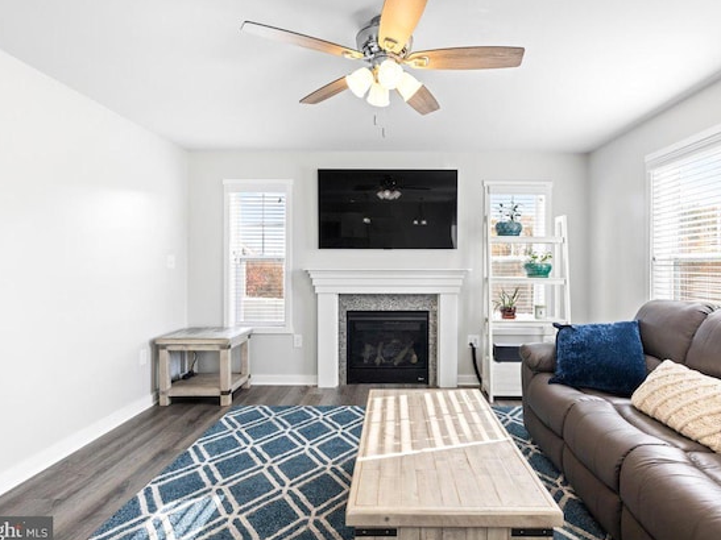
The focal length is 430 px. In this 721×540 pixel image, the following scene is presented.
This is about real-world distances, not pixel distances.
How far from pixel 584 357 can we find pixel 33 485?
3.34 meters

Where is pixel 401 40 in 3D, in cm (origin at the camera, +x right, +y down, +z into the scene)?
(17, -95, 176)

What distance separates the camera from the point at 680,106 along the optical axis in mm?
2968

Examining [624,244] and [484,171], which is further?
[484,171]

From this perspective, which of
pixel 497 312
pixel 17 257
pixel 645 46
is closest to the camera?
pixel 645 46

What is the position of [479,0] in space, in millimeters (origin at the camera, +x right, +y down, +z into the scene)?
(536, -1212, 1901)

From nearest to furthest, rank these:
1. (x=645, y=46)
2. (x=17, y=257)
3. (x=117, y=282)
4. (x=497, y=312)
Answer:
(x=645, y=46)
(x=17, y=257)
(x=117, y=282)
(x=497, y=312)

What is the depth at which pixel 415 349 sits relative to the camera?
456cm

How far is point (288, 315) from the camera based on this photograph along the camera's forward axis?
4.62m

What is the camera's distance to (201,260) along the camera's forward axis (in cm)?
469

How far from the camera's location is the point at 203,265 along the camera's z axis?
185 inches

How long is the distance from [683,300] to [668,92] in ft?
4.65

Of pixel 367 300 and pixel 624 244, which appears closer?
pixel 624 244

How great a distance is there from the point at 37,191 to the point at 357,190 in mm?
2647

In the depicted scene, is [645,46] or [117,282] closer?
[645,46]

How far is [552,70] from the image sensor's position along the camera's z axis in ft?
8.36

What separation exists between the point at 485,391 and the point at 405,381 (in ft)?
2.70

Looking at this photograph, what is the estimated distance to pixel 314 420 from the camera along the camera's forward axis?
11.5 feet

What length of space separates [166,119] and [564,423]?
366 centimetres

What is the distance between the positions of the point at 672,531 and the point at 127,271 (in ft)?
12.6

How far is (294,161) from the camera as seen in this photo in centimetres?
460

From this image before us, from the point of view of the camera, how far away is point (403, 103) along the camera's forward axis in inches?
123

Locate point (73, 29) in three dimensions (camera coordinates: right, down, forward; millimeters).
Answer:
(-1459, -1227, 2270)
